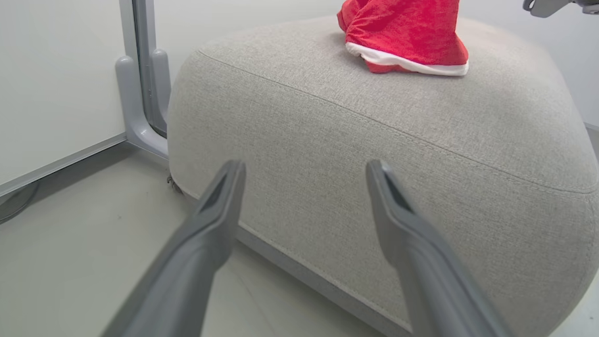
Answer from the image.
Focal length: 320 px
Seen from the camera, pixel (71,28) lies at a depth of 522 mm.
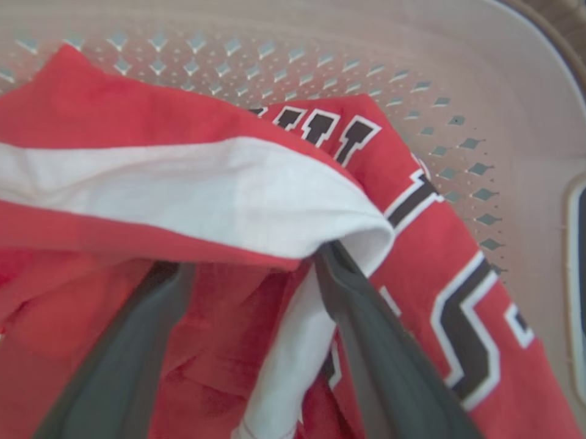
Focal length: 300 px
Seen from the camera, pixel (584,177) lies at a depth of 117 mm.
